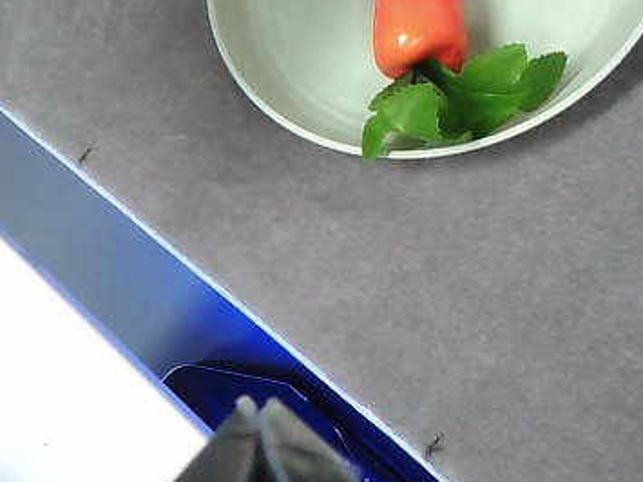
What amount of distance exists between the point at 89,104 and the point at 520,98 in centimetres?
21.1

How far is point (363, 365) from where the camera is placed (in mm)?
342

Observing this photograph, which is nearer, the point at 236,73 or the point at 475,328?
the point at 475,328

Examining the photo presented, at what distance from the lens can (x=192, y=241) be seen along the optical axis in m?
0.374

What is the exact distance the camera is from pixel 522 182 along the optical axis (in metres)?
0.348

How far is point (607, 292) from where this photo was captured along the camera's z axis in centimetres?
32.8

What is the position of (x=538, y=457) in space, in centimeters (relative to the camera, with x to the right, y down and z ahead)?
(8.3, 8.3, 31.7)

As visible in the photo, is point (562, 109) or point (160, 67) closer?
point (562, 109)

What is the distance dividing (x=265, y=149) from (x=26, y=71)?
0.143 m

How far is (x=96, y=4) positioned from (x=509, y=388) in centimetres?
28.2

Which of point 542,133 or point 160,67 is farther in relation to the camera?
point 160,67

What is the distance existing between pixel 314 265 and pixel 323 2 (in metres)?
0.128

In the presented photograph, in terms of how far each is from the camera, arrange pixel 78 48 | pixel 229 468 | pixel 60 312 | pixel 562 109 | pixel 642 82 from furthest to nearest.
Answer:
1. pixel 78 48
2. pixel 60 312
3. pixel 642 82
4. pixel 562 109
5. pixel 229 468

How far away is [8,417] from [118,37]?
0.198 metres

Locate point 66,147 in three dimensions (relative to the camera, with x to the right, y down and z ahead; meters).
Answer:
(-0.128, -0.047, 0.404)

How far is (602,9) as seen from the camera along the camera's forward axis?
352 millimetres

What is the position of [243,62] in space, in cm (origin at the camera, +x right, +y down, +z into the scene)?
(-3.6, -8.1, 37.3)

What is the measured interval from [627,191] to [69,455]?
0.871 feet

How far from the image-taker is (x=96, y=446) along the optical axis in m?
0.362

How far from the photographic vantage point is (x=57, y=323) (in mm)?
384

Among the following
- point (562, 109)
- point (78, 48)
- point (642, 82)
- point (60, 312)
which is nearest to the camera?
point (562, 109)

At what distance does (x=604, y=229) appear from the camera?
13.19 inches

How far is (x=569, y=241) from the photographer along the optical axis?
33.7 centimetres
